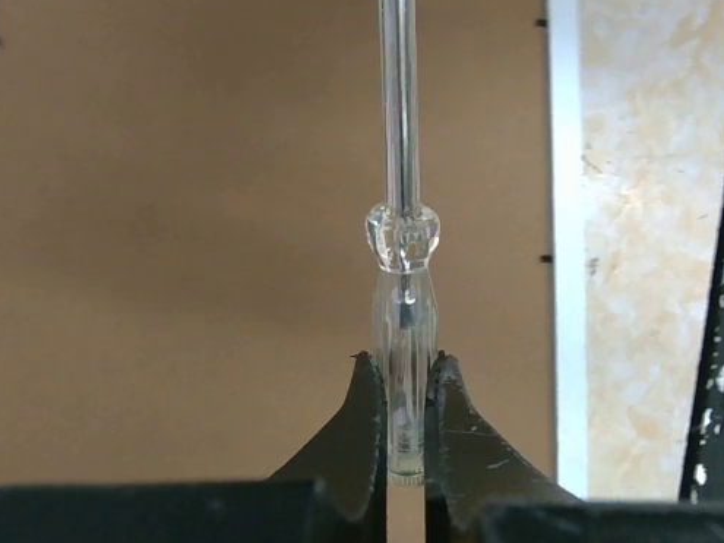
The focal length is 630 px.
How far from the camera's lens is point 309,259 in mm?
368

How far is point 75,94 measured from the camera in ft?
1.222

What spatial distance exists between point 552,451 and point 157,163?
0.282m

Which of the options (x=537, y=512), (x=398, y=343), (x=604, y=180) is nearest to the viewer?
(x=537, y=512)

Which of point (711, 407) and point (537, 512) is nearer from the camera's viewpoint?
point (537, 512)

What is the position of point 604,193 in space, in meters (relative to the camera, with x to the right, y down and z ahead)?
(0.151, -0.048, 0.382)

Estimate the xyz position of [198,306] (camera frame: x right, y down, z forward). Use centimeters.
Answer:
(-9.1, 2.0, 36.2)

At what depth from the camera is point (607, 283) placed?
14.77 inches

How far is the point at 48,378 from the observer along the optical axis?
0.355m

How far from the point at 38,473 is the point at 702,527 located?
1.250 feet

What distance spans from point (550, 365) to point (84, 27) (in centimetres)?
33.3

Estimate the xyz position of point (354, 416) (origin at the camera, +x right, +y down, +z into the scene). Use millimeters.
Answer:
(-1, 25, 107)

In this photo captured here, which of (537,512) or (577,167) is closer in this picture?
(537,512)

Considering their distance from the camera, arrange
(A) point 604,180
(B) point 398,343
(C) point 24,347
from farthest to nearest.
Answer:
1. (A) point 604,180
2. (C) point 24,347
3. (B) point 398,343

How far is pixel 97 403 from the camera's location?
1.162 ft

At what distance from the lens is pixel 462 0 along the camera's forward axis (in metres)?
0.385

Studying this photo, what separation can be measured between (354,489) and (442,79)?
33.8 cm

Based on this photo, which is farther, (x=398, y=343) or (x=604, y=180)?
(x=604, y=180)

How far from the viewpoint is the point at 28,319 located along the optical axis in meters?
0.358

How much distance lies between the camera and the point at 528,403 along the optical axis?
363 millimetres

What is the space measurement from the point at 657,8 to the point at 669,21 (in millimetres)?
11

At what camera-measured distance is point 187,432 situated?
1.163 ft

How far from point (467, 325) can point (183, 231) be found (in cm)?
17.1
